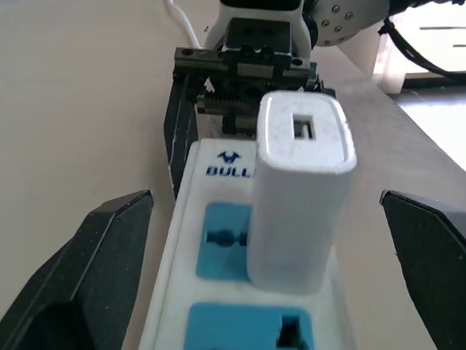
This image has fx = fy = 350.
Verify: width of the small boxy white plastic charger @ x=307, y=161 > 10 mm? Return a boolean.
True
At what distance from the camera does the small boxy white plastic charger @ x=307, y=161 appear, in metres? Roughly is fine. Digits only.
0.09
